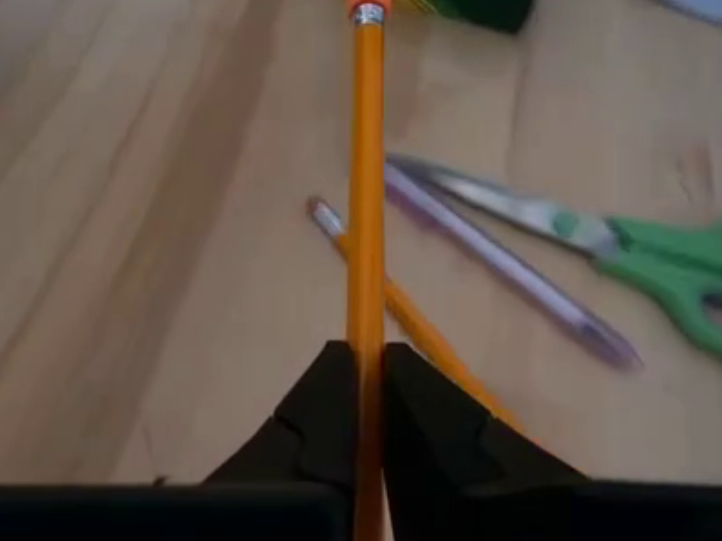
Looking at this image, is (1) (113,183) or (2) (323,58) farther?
(2) (323,58)

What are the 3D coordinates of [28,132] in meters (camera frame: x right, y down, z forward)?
(-0.147, -0.061, 0.247)

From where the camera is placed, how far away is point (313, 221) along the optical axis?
0.245 meters

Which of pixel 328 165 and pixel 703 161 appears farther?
pixel 703 161

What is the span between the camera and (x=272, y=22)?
0.303 m

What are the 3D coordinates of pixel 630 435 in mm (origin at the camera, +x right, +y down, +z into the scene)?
(97, 60, 219)

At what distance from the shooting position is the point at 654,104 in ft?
1.021

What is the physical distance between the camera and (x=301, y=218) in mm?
245

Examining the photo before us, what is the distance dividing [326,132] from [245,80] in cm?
5.0

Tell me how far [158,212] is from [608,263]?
18.6 cm

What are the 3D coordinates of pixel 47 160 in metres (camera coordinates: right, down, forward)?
(-0.134, -0.047, 0.241)

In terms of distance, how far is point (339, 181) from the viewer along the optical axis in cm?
25.7

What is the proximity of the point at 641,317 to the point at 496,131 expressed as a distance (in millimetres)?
106

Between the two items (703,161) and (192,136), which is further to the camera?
(703,161)

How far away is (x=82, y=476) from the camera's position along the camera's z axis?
18.2 centimetres

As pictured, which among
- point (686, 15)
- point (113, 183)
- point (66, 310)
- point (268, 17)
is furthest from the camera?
point (686, 15)

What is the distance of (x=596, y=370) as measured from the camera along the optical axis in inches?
9.06

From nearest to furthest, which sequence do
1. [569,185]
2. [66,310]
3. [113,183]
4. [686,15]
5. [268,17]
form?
[66,310]
[113,183]
[569,185]
[268,17]
[686,15]

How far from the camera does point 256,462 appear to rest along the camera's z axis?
0.063 metres

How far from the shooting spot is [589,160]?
0.284m

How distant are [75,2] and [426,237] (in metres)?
0.219

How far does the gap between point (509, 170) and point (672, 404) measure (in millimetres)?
117

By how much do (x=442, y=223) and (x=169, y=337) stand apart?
0.119m
